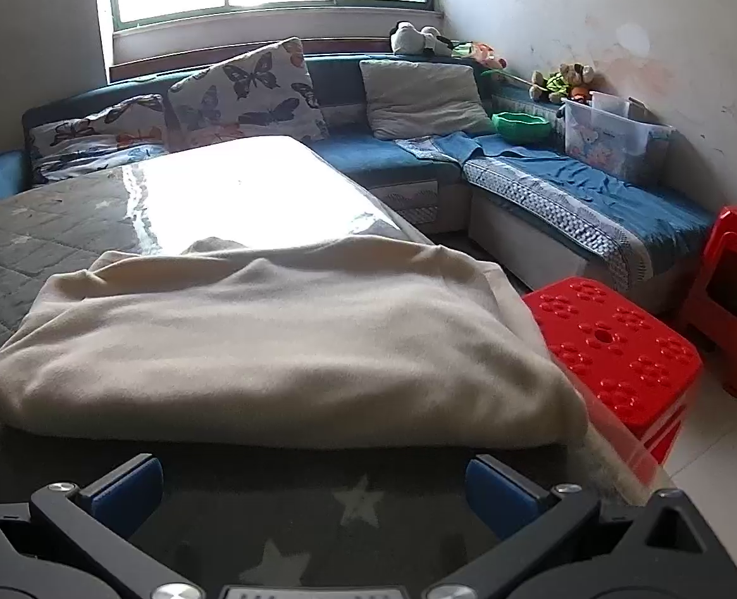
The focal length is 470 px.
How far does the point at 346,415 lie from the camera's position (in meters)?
0.17

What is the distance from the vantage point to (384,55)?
85.88 inches

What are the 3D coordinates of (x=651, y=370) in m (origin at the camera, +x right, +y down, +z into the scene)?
(0.384, 0.083, 0.543)

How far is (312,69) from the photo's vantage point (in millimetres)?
2008

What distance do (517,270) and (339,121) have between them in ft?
3.67

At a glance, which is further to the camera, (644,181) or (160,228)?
(644,181)

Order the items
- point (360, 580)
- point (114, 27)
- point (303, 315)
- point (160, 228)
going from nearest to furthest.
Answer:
point (360, 580) → point (303, 315) → point (160, 228) → point (114, 27)

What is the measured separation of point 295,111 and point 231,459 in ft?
6.52

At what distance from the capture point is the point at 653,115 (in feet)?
5.36

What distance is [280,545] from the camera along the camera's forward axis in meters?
0.15

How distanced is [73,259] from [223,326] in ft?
0.71

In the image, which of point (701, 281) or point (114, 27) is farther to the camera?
point (114, 27)

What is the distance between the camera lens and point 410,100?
2.11 meters

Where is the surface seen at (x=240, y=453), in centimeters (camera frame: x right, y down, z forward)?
(-5.3, 6.4, 18.2)

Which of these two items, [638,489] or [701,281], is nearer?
[638,489]

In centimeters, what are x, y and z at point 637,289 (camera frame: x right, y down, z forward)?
(83.1, -5.1, 127.3)

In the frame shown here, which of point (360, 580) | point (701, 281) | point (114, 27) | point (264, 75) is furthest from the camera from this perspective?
point (114, 27)

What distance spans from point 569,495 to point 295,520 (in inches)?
4.22

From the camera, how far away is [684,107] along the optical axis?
1468 mm

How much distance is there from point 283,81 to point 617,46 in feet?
4.98

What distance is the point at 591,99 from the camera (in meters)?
1.81

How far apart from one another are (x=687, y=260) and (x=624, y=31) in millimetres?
1101

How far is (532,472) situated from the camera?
0.17 m
